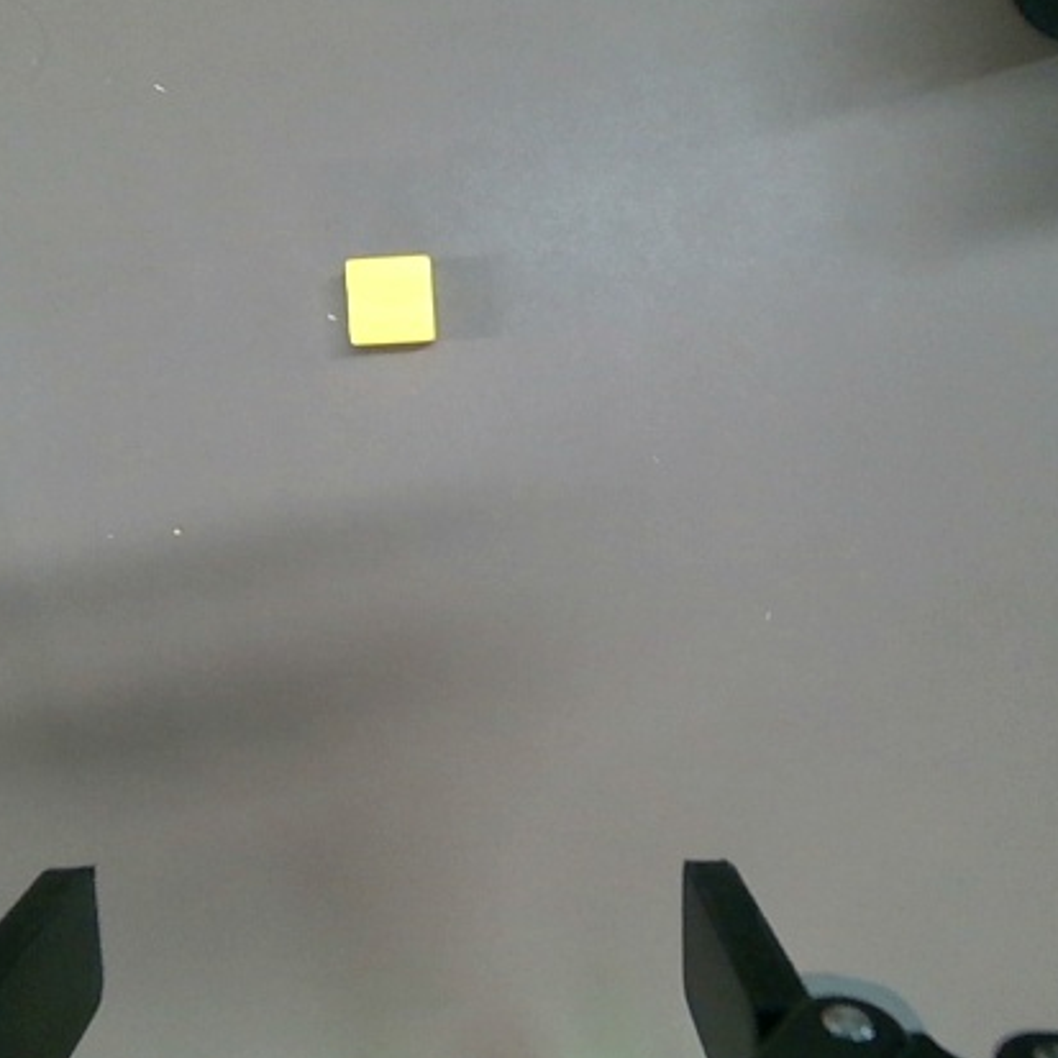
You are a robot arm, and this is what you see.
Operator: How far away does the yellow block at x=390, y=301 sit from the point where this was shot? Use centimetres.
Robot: The yellow block at x=390, y=301 appears at a camera distance of 58.2 centimetres.
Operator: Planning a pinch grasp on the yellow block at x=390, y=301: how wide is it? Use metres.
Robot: The yellow block at x=390, y=301 has a width of 0.055 metres.
